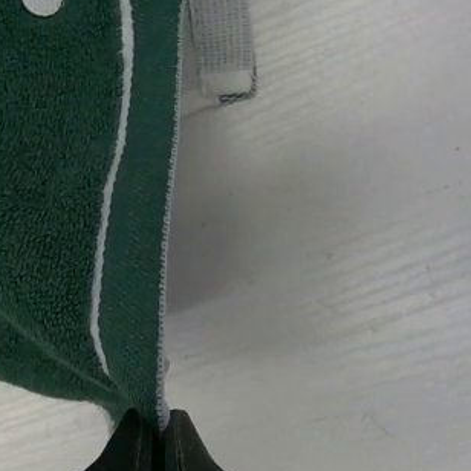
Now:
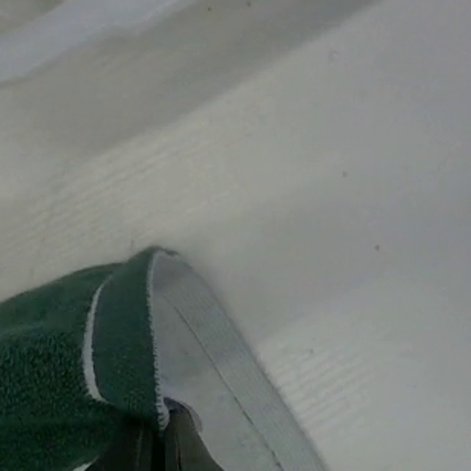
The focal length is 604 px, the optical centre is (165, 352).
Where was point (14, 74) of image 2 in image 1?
out of view
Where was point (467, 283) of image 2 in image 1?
out of view
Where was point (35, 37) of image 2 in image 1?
out of view
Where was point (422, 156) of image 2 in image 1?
out of view
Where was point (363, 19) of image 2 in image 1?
out of view
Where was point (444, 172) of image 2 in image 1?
out of view
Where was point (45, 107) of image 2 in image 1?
out of view
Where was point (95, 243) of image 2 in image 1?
out of view
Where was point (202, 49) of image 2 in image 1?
out of view
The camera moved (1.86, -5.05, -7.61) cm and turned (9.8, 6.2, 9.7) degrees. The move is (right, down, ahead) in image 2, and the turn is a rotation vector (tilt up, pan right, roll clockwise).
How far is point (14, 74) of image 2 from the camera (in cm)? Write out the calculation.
In image 1: out of view, so can't triangulate
Depth: about 17.0 cm
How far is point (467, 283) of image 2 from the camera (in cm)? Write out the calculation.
In image 1: out of view, so can't triangulate
Depth: about 27.9 cm
